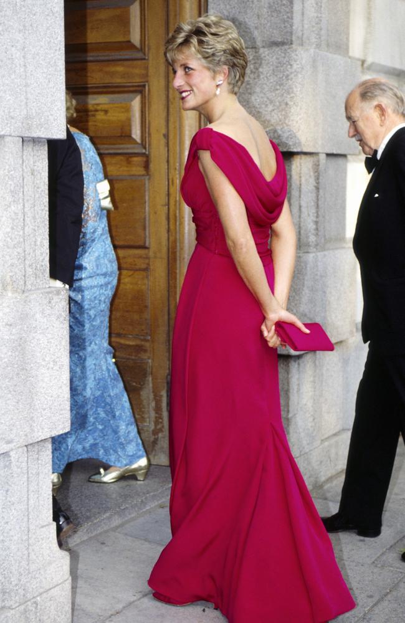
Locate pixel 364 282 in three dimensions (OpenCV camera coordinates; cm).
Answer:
(71, -13, 423)

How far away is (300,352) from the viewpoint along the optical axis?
5000mm

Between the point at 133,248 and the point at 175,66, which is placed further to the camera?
the point at 133,248

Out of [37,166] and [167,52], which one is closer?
[37,166]

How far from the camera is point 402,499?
5082 millimetres

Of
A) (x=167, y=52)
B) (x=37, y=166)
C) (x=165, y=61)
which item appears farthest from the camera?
(x=165, y=61)

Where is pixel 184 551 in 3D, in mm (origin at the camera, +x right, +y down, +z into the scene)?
(-67, 901, 3646)

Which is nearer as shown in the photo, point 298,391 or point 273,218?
point 273,218

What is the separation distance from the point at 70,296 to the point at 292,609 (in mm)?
1992

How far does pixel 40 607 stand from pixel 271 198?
167 centimetres

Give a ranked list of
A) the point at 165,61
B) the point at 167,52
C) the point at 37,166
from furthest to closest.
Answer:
the point at 165,61, the point at 167,52, the point at 37,166

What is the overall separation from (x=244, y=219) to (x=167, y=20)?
1898 millimetres

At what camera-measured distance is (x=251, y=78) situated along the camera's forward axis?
4.89 metres

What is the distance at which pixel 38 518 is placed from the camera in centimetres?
322

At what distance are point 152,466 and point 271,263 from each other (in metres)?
1.97

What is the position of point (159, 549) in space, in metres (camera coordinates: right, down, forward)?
(-0.19, 1.05, 4.29)

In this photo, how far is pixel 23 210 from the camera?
306 centimetres

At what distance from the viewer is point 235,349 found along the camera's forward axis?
364 centimetres

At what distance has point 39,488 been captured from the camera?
322cm

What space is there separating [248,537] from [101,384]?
164 cm

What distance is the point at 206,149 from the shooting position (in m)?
3.48

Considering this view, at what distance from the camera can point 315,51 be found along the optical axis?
485cm

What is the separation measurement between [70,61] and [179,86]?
6.02 ft
